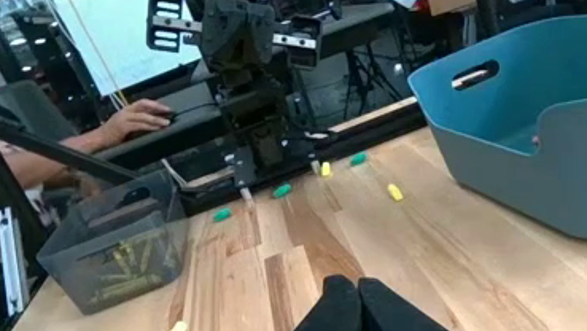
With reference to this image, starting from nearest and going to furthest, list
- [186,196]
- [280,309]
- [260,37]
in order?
[280,309] → [260,37] → [186,196]

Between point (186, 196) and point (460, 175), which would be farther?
point (186, 196)

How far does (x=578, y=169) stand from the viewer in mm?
343

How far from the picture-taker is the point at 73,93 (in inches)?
142.62

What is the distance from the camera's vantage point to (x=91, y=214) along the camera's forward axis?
70.7 cm

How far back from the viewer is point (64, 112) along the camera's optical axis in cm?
361.8

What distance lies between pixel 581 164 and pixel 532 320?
0.11 m

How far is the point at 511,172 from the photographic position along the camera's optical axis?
1.357 feet

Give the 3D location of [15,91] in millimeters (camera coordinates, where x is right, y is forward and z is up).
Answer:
(-1512, 2893, 395)

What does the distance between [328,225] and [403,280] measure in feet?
0.53

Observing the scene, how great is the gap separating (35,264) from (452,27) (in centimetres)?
221.1

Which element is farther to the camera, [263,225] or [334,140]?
[334,140]

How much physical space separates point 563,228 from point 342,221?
233mm

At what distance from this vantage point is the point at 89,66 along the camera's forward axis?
350.1 cm

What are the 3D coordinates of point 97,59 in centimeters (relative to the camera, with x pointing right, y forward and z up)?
(-126.9, 346.9, 67.9)

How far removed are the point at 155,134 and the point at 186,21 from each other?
0.62 m

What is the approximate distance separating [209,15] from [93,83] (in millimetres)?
3243

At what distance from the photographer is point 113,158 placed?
1145 mm

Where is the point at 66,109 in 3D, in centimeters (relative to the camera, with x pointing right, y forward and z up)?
(-154.8, 361.3, 37.6)

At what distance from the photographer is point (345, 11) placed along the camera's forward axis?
4.032 feet

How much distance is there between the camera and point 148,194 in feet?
2.41

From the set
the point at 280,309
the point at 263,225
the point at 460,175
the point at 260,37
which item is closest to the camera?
the point at 280,309

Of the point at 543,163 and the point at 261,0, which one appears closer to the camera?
the point at 543,163
